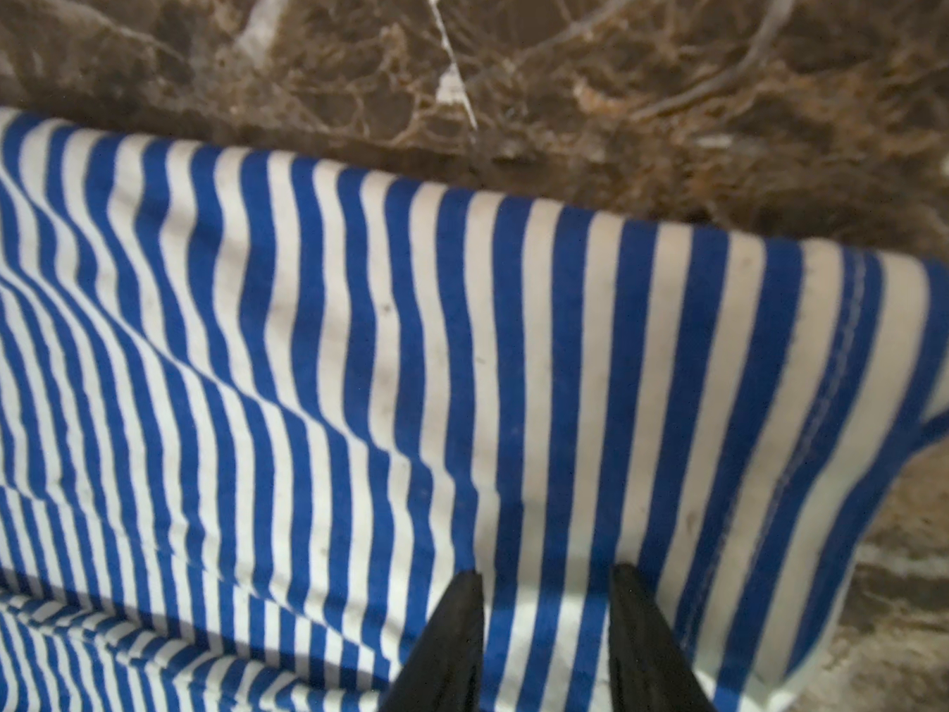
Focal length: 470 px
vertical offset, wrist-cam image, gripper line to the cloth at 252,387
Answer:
3.4 cm up
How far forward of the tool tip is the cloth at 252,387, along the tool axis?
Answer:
1.9 cm
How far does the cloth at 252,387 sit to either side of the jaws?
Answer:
6.1 cm left
